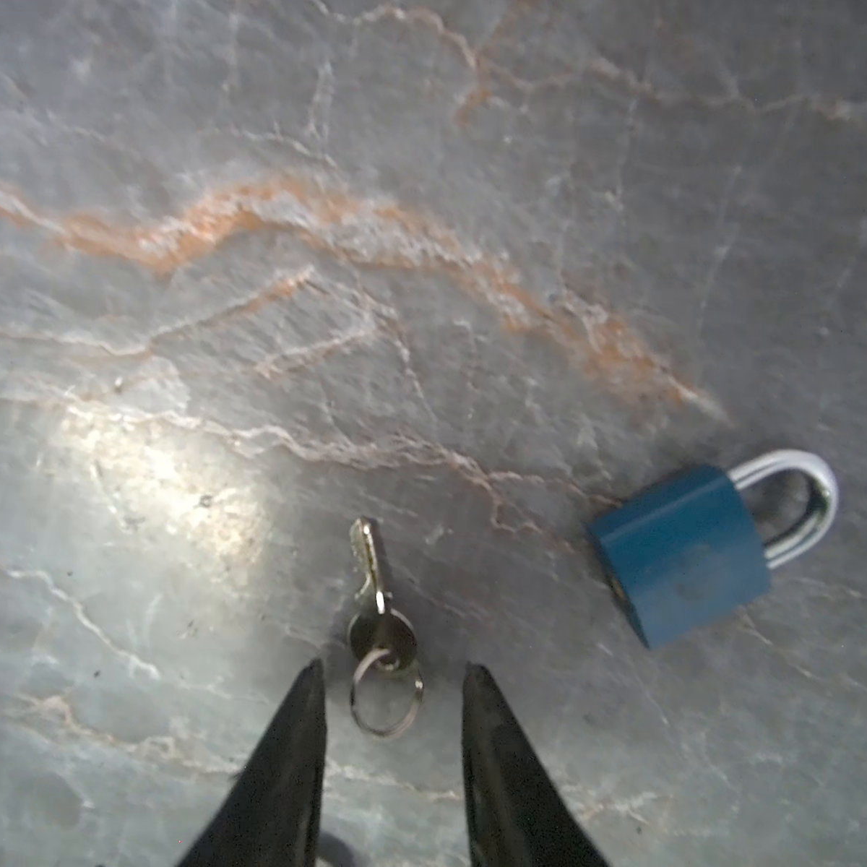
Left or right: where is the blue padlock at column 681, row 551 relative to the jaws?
right
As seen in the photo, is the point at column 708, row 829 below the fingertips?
yes
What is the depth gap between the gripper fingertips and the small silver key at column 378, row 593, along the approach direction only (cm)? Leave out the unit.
1.0
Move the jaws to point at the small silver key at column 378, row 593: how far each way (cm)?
left by 0.2 and up by 1.5
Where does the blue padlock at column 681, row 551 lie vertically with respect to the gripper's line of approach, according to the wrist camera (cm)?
up by 3.0
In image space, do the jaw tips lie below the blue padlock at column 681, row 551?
yes
